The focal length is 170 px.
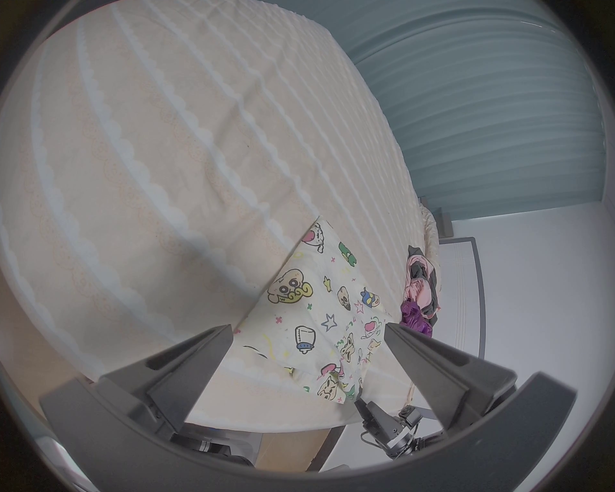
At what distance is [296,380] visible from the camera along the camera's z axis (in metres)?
0.181

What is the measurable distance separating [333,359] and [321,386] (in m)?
0.072

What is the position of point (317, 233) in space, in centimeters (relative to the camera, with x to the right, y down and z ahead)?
(1.4, -1.8, 23.3)

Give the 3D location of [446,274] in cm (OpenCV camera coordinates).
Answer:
(118.1, 24.5, 115.2)

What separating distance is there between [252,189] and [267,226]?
0.047 m

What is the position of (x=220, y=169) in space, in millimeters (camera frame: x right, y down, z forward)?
(-94, -83, 159)

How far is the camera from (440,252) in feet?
4.305

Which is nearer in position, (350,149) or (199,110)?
(199,110)

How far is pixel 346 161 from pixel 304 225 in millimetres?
226

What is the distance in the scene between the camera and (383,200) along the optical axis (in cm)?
51.4

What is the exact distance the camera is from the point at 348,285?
0.891 feet

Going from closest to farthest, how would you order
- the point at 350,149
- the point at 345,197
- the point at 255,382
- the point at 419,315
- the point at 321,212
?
the point at 255,382 < the point at 321,212 < the point at 345,197 < the point at 350,149 < the point at 419,315

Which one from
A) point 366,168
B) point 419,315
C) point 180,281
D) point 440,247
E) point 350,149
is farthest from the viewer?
point 440,247

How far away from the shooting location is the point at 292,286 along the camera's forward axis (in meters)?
0.173

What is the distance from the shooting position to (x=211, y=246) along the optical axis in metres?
0.147

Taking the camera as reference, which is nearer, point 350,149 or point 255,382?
point 255,382

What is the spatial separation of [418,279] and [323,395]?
0.617 metres

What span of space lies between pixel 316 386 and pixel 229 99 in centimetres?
40.2

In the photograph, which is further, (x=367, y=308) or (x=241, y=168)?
(x=367, y=308)

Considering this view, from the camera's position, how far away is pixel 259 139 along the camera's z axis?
0.644 ft

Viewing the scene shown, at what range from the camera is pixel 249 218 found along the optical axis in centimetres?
18.0

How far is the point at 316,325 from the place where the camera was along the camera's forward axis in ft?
0.590

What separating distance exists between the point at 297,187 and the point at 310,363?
0.233 meters
